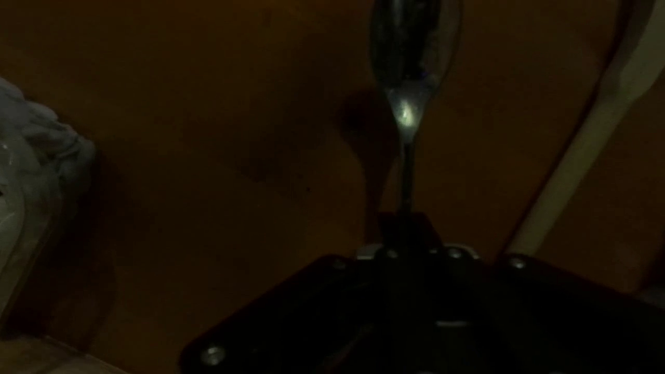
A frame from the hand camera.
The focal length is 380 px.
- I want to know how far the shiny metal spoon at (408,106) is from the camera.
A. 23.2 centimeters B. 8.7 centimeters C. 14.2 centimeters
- C. 14.2 centimeters
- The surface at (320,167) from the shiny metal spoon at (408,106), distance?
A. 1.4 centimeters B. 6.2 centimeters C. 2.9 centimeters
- B. 6.2 centimeters
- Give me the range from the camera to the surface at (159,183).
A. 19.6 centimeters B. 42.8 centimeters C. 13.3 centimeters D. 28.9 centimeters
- A. 19.6 centimeters
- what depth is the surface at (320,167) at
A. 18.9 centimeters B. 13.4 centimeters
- A. 18.9 centimeters
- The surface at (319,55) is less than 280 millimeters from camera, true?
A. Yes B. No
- A. Yes
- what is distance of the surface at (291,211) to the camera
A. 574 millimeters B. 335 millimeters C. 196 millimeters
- C. 196 millimeters
